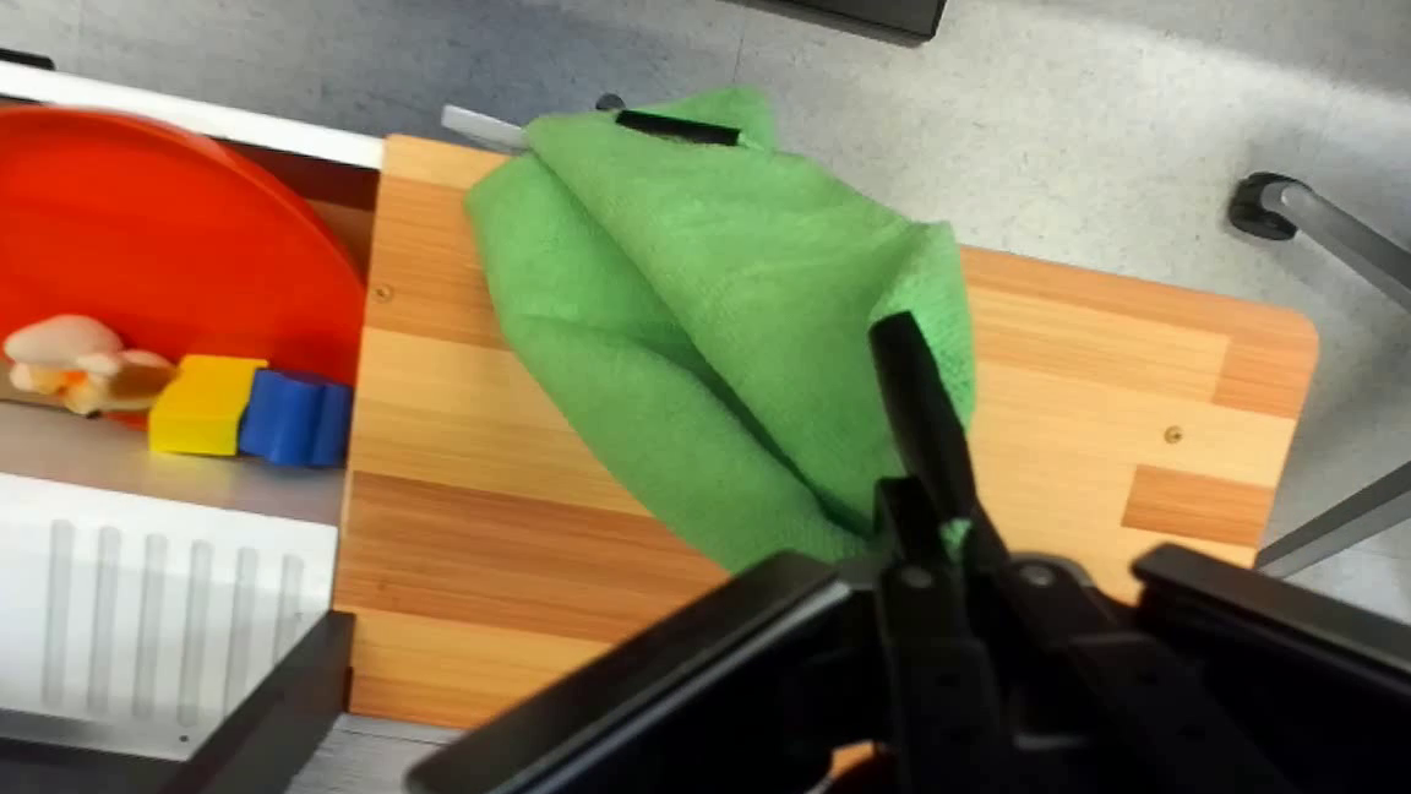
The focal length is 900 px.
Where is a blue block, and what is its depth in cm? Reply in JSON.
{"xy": [301, 406], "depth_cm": 42.3}
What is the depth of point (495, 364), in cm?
37.1
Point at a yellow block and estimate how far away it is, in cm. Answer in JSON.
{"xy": [192, 420], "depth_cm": 42.3}
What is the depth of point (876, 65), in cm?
91.3
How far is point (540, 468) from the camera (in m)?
0.381
